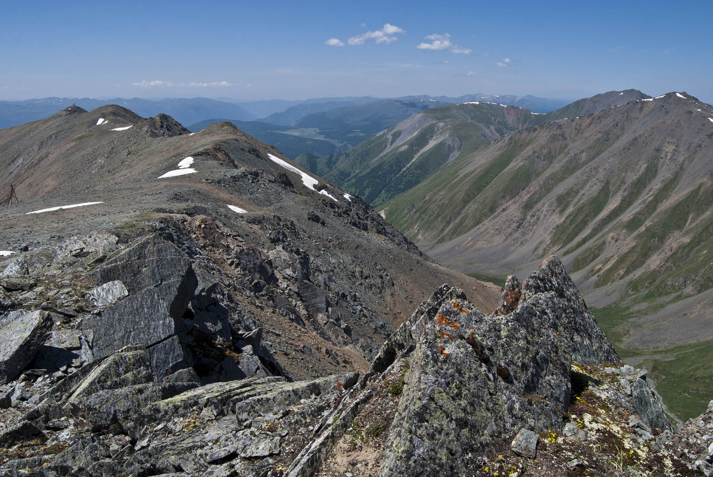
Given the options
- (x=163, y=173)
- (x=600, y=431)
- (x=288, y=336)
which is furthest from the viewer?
(x=163, y=173)

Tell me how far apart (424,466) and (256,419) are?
18.1 feet

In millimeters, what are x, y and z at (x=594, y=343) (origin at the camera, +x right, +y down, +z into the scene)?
(7260, 3205, 13203)

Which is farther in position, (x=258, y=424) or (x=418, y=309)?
(x=418, y=309)

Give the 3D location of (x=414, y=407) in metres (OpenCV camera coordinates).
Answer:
(1.05, 3.08, 7.89)

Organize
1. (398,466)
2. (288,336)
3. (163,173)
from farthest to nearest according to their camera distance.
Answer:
(163,173), (288,336), (398,466)

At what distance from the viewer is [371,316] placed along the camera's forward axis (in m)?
48.9

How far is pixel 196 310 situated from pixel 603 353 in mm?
15897

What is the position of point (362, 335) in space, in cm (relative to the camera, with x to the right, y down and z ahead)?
(59, 960, 4288)

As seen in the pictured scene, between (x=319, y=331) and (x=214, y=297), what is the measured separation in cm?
1840

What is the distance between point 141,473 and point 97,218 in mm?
32525

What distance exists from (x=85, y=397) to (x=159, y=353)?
2.99 metres

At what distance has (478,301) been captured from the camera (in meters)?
69.5

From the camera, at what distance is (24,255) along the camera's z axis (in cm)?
2191

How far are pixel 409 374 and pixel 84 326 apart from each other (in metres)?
12.0

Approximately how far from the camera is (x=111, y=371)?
41.3ft

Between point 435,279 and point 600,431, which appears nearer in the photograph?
point 600,431

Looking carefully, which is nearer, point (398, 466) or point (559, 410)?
point (398, 466)

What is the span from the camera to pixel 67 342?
1448 centimetres

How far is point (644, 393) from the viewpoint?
10.8 m

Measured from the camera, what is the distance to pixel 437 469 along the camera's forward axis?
7.39 meters

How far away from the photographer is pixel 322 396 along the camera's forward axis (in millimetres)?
12312

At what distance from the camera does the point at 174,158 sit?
7225 cm
